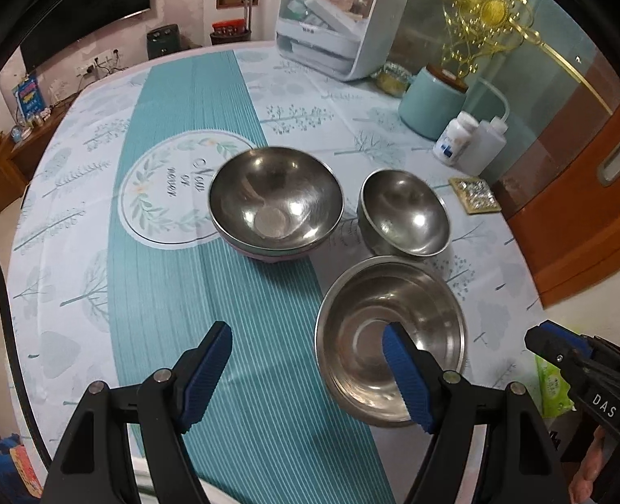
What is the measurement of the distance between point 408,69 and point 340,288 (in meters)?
0.667

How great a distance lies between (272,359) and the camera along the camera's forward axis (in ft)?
0.688

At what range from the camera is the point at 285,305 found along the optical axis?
23.5 centimetres

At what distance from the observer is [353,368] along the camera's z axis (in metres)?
0.215

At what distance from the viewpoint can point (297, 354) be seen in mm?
216

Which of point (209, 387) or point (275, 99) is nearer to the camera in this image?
point (209, 387)

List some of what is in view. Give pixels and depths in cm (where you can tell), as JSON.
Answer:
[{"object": "pink bowl", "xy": [266, 258], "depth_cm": 19.9}, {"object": "dish cabinet", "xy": [339, 26]}, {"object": "small bowl", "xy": [404, 213], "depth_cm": 26.9}]

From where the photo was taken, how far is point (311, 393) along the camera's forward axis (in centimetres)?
20.1

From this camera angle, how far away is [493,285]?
0.951 ft

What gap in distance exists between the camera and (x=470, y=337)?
9.79 inches

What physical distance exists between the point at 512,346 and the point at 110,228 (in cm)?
56.1

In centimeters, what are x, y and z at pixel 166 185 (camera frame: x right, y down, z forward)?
(-18.1, -8.6, 27.2)

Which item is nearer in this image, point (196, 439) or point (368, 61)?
point (196, 439)

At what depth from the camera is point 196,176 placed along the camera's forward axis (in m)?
0.284

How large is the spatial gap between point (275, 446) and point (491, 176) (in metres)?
0.582

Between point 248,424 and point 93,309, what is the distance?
203 millimetres

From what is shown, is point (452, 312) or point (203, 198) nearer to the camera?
point (452, 312)

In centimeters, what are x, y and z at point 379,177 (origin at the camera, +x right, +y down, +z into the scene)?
(7.6, -8.1, 25.8)
